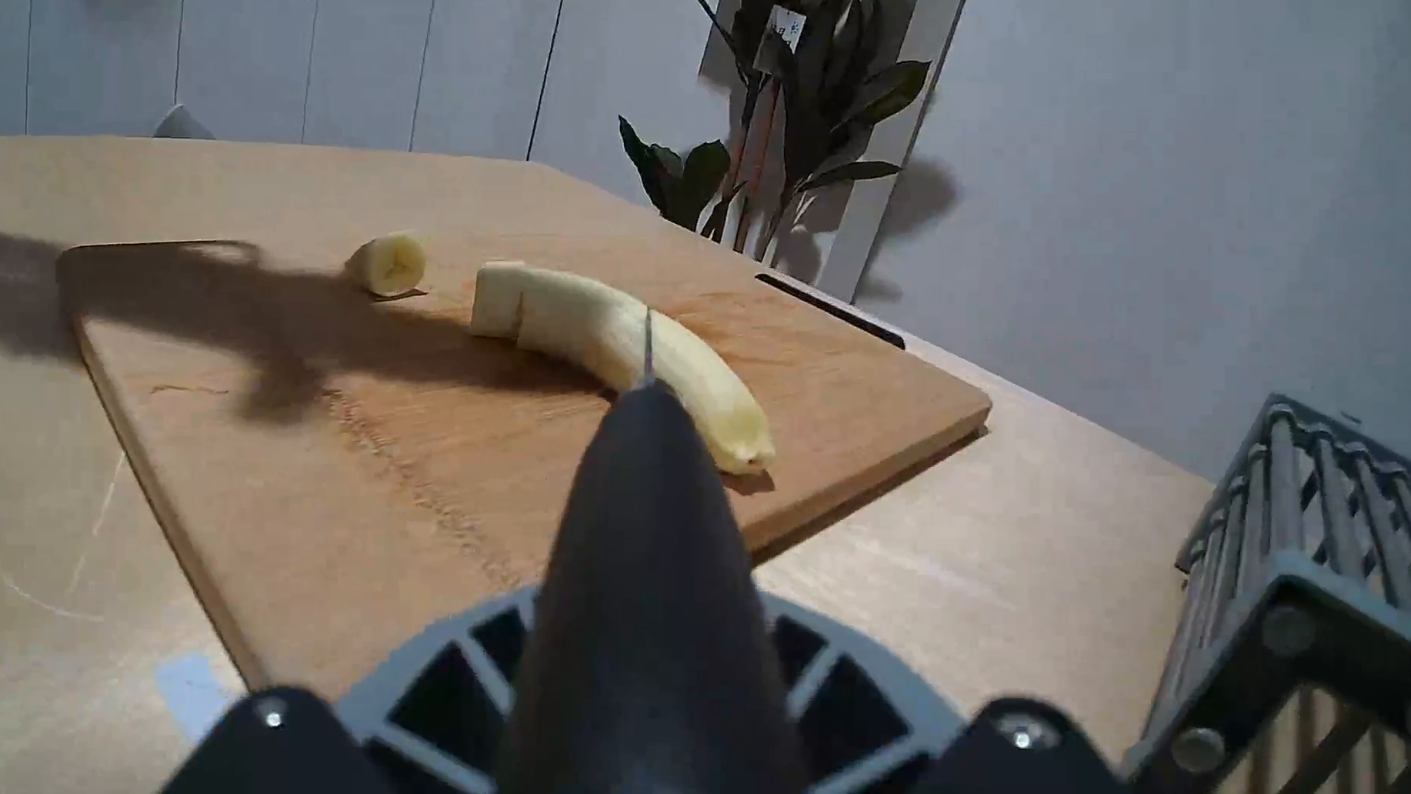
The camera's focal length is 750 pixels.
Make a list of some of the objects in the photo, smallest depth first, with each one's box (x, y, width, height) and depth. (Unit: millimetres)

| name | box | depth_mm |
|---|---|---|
| wooden cutting board | [58, 230, 932, 468] | 199 |
| banana slice | [469, 261, 306, 211] | 275 |
| banana slice | [345, 232, 81, 67] | 306 |

